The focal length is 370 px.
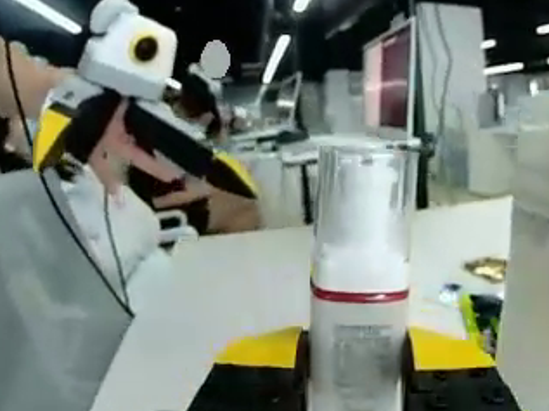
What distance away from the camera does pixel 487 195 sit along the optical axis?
3.402 metres

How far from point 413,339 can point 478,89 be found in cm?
503.0

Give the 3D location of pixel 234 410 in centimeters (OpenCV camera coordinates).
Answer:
(-1.1, 4.4, 7.1)

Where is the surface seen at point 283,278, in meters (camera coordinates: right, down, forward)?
(0.009, 0.088, 0.439)

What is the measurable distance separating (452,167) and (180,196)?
11.449 ft

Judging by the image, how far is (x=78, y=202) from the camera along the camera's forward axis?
2.733 feet

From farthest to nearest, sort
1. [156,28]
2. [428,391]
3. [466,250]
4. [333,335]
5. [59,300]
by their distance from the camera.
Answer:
[466,250] > [59,300] > [156,28] > [333,335] > [428,391]

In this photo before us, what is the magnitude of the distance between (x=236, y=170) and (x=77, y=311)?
8.32 inches

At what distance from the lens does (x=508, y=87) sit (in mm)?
4506

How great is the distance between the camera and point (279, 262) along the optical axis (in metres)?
0.492

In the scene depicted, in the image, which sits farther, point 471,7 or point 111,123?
point 471,7

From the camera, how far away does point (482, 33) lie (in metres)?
4.069

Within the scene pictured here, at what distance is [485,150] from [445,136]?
787 mm

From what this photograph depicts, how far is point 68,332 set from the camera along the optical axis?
11.21 inches

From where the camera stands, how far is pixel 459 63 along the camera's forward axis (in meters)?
4.090

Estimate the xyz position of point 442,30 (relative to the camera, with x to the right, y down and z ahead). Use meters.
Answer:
(2.101, -2.263, 3.966)

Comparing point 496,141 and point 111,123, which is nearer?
point 111,123

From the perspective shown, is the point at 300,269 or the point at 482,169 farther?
the point at 482,169

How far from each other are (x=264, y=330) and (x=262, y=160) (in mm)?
1562

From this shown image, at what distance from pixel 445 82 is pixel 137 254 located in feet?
14.232

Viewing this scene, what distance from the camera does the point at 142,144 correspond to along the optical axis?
316mm

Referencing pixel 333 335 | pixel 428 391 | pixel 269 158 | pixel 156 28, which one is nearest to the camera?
pixel 428 391

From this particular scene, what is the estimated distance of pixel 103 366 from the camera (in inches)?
11.19
